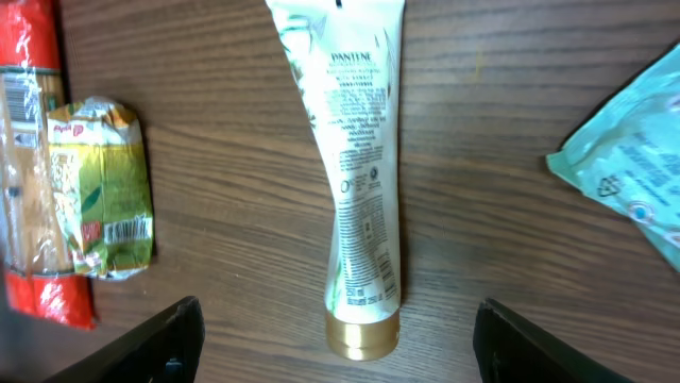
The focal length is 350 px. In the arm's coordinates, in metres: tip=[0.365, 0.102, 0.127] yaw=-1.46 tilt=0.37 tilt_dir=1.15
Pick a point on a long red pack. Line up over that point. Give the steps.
Long red pack: at (26, 138)
Where the gripper would land: (405, 195)
Error right in the image ≈ -0.309 m
Error up in the image ≈ 0.028 m
Image right, in the arm's axes = (cos(yaw), sin(yaw)) = (cos(-1.46), sin(-1.46)) = (0.111, -0.994)
Image up, in the arm's axes = (-sin(yaw), cos(yaw)) = (0.994, 0.111)
Move = error right × image right + error up × image up = -0.309 × (0.111, -0.994) + 0.028 × (0.994, 0.111) = (-0.006, 0.310) m
Target = tip + move = (0.365, 0.102) + (-0.006, 0.310) = (0.359, 0.412) m
Distance to move = √((-0.006)² + 0.310²) = 0.310 m
Lined up already (within 0.02 m)? 0.310 ≥ 0.02, so no
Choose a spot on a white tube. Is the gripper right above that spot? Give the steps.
White tube: at (356, 192)
Where the gripper would land: (405, 195)
Error right in the image ≈ -0.019 m
Error up in the image ≈ 0.012 m
Image right, in the arm's axes = (cos(yaw), sin(yaw)) = (cos(-1.46), sin(-1.46)) = (0.111, -0.994)
Image up, in the arm's axes = (-sin(yaw), cos(yaw)) = (0.994, 0.111)
Move = error right × image right + error up × image up = -0.019 × (0.111, -0.994) + 0.012 × (0.994, 0.111) = (0.010, 0.020) m
Target = tip + move = (0.365, 0.102) + (0.010, 0.020) = (0.375, 0.122) m
Distance to move = √(0.010² + 0.020²) = 0.022 m
Lined up (within 0.02 m)? 0.022 ≥ 0.02, so no
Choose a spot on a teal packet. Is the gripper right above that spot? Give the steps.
Teal packet: at (638, 169)
Where the gripper would land: (405, 195)
Error right in the image ≈ 0.109 m
Error up in the image ≈ 0.028 m
Image right, in the arm's axes = (cos(yaw), sin(yaw)) = (cos(-1.46), sin(-1.46)) = (0.111, -0.994)
Image up, in the arm's axes = (-sin(yaw), cos(yaw)) = (0.994, 0.111)
Move = error right × image right + error up × image up = 0.109 × (0.111, -0.994) + 0.028 × (0.994, 0.111) = (0.040, -0.105) m
Target = tip + move = (0.365, 0.102) + (0.040, -0.105) = (0.405, -0.003) m
Distance to move = √(0.040² + (-0.105)²) = 0.112 m
Lined up (within 0.02 m)? 0.112 ≥ 0.02, so no
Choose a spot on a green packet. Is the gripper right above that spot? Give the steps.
Green packet: at (104, 186)
Where the gripper would land: (405, 195)
Error right in the image ≈ -0.218 m
Error up in the image ≈ -0.004 m
Image right, in the arm's axes = (cos(yaw), sin(yaw)) = (cos(-1.46), sin(-1.46)) = (0.111, -0.994)
Image up, in the arm's axes = (-sin(yaw), cos(yaw)) = (0.994, 0.111)
Move = error right × image right + error up × image up = -0.218 × (0.111, -0.994) + (-0.004) × (0.994, 0.111) = (-0.028, 0.216) m
Target = tip + move = (0.365, 0.102) + (-0.028, 0.216) = (0.337, 0.318) m
Distance to move = √((-0.028)² + 0.216²) = 0.218 m
Lined up (within 0.02 m)? 0.218 ≥ 0.02, so no
